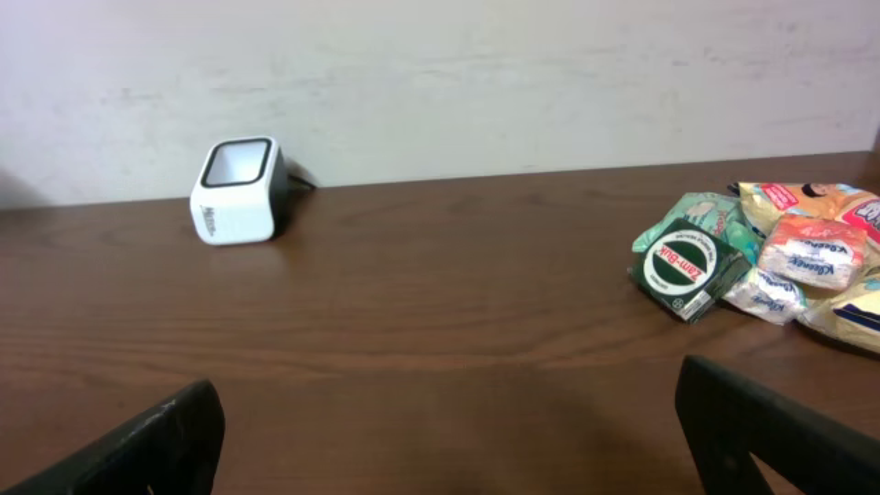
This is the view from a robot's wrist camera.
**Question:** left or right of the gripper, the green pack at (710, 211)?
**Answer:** Right.

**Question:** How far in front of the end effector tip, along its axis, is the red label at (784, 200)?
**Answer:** ~28 centimeters.

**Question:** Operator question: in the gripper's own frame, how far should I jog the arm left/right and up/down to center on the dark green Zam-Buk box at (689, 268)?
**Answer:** 19 centimeters right, 8 centimeters down.

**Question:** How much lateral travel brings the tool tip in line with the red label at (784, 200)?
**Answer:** 28 centimeters right.

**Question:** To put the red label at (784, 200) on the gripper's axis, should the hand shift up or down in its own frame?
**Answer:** Down.

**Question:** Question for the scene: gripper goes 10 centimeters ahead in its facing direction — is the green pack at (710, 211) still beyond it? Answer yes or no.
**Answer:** Yes.

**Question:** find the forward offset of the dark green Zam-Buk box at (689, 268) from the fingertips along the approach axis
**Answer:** ~23 centimeters.

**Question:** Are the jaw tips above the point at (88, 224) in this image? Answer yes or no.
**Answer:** No.

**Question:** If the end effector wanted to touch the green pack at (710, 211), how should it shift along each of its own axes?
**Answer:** 24 centimeters right, 7 centimeters down, 31 centimeters forward.

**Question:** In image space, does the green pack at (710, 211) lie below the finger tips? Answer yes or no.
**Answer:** No.

